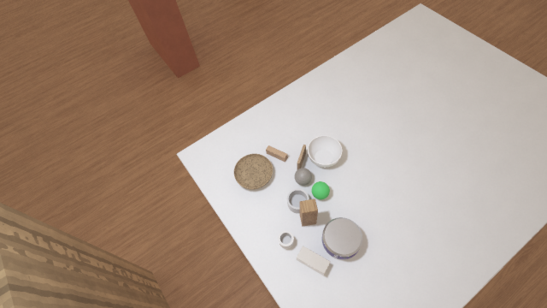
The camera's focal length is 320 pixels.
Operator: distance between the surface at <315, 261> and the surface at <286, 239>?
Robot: 8 cm.
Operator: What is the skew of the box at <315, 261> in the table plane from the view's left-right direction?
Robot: 31°.
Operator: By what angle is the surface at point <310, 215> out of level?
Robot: 88°.
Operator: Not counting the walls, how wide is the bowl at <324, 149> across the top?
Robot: 8 cm.
